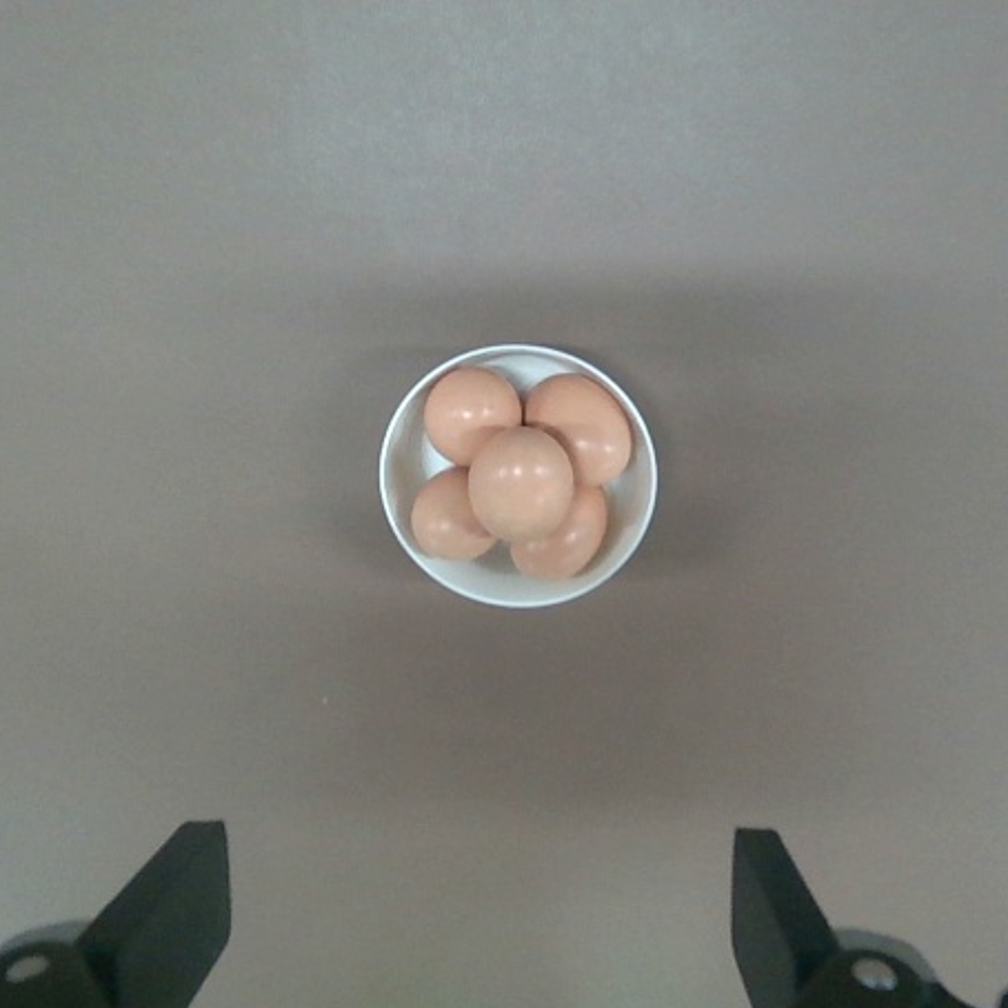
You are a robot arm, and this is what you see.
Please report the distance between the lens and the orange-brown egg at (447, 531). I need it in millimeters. 373
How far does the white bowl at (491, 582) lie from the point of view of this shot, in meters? 0.406
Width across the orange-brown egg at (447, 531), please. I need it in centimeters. 2.8
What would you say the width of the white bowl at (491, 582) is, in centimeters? 12.2
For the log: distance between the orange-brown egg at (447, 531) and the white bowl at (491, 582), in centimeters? 4.4
